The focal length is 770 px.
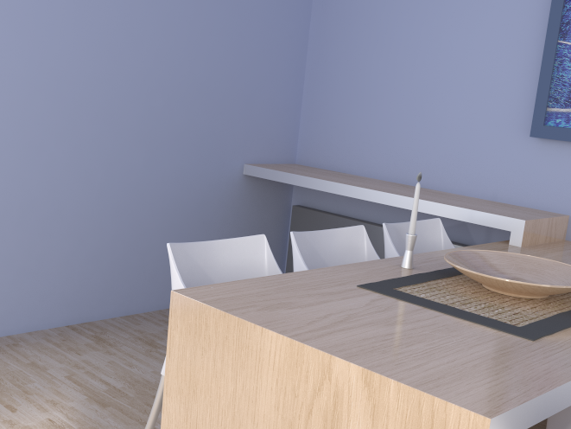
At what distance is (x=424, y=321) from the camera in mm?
2108

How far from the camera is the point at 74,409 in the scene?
9.72ft

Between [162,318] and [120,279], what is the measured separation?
322 mm

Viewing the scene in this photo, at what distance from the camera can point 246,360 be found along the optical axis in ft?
6.40

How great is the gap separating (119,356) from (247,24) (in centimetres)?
205

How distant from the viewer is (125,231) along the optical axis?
13.4ft

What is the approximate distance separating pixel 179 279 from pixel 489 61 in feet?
7.73

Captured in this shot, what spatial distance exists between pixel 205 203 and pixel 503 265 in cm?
214

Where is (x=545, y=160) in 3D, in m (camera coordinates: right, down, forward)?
(1.28, -0.27, 3.82)

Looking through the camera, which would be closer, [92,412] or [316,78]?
[92,412]

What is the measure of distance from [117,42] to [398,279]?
6.83 feet

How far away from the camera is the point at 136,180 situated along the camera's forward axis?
161 inches

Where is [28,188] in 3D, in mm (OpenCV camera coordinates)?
(-1225, -121, 3639)

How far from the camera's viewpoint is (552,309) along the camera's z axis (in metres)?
2.38

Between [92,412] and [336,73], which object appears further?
[336,73]

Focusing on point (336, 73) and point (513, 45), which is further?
point (336, 73)

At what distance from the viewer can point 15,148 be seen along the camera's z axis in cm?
355

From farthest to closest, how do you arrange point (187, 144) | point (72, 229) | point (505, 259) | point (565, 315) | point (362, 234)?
point (187, 144) → point (72, 229) → point (362, 234) → point (505, 259) → point (565, 315)

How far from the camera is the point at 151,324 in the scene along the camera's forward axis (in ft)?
13.4

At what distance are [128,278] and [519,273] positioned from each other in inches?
87.6

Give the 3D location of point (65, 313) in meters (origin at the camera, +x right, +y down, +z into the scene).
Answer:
(-1.13, 0.51, 3.91)

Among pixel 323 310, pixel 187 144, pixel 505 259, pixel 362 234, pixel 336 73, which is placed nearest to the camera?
pixel 323 310

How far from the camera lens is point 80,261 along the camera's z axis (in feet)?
12.9
